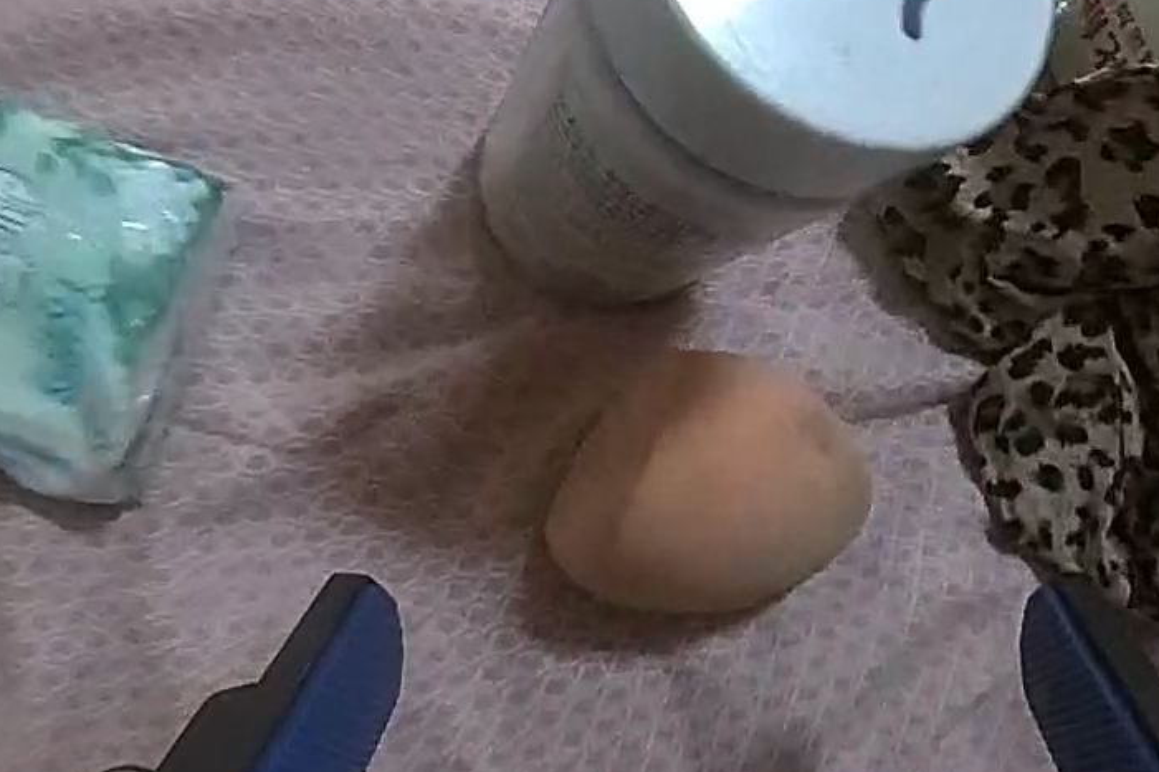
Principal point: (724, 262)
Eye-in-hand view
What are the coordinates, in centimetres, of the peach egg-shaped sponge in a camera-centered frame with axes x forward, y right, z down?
13.6, -0.1, 2.6
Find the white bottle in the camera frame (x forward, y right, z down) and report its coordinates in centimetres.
8.9, 0.1, -2.3
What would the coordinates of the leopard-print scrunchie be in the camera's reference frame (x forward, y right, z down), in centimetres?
17.7, 7.5, 0.1
